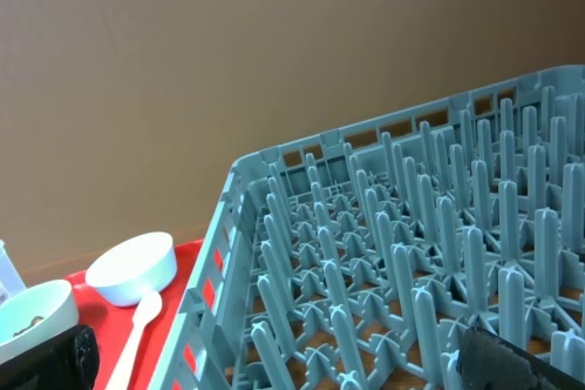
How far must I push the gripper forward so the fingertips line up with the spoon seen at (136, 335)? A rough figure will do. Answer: about 24 cm
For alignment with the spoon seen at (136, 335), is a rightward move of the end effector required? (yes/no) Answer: no
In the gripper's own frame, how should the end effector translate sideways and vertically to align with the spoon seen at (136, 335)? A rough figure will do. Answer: left by 16 cm, then down by 23 cm
